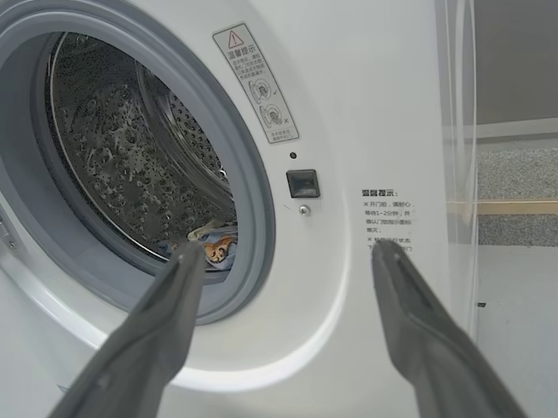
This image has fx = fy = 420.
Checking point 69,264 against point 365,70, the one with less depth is point 365,70.
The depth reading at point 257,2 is 9.4 inches.
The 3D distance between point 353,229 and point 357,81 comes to 4.1 inches.
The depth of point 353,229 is 11.5 inches.
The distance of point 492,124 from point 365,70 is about 42.3 inches.
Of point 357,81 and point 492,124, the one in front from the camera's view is point 357,81.
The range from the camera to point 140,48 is 11.9 inches.
